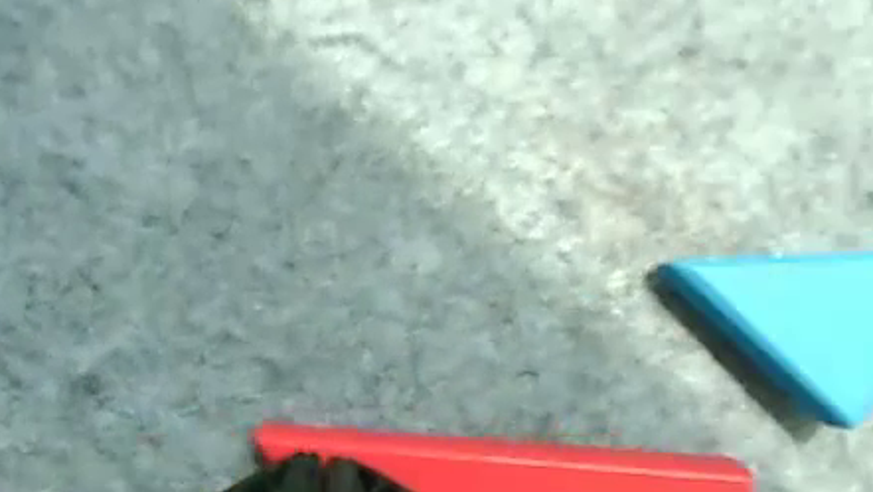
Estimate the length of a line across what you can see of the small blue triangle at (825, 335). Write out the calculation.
Real size ≈ 2.3 cm
Edge pixels: (823, 256), (829, 421)
Size in pixels = √((829 - 823)² + (421 - 256)²) = 165 px
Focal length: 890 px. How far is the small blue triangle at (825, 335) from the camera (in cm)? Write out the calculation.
Distance = focal length × real size / size in pixels = 890 × 2.3 / 165 = 12.4 cm
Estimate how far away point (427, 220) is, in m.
0.13
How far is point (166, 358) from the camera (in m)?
0.13
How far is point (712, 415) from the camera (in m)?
0.13
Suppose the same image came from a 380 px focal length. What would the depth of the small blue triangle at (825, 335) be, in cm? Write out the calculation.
Distance = focal length × real size / size in pixels = 380 × 2.3 / 165 = 5.3 cm
